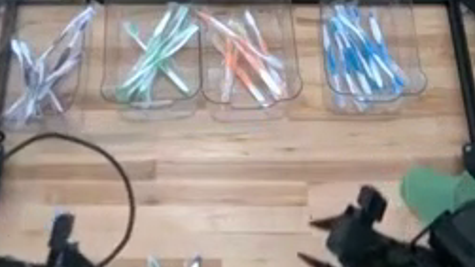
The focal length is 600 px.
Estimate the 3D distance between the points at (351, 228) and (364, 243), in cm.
2.9
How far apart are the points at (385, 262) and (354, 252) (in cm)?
4.3
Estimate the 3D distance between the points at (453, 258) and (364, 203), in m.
0.154
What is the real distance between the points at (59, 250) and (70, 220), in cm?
3.5
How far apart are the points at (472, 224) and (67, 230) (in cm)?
46.0
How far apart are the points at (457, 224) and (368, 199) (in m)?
0.153
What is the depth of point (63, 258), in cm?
70.5
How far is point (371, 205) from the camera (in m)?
0.825
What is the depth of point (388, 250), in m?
0.768
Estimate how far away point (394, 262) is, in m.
0.757
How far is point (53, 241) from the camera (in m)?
0.683
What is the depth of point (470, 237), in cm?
68.5
